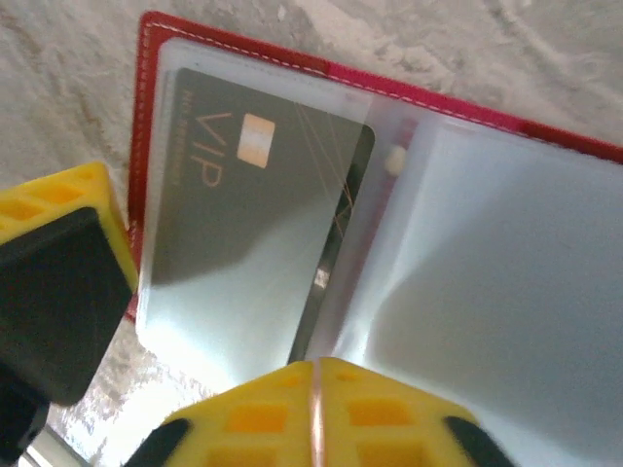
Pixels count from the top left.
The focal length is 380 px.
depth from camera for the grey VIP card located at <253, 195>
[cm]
10.5 cm

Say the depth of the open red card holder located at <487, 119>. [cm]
7.9 cm

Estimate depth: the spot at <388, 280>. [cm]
9.5 cm

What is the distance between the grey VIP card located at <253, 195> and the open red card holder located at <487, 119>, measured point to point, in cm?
6.0 cm

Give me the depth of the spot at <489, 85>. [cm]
7.7 cm

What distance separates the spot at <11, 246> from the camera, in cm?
7.7 cm

